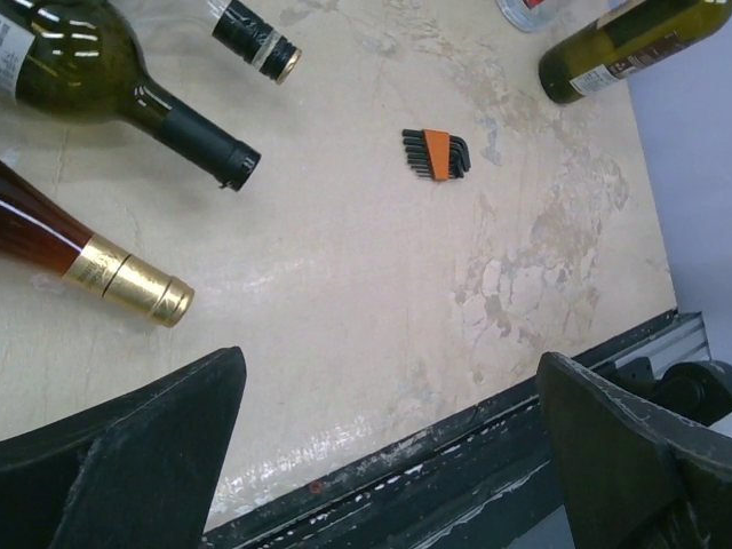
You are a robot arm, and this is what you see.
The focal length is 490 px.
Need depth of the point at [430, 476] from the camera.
43.0 cm
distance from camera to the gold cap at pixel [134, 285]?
28.7 cm
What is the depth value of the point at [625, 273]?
65.2 cm
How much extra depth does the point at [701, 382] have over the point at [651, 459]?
39.2 cm
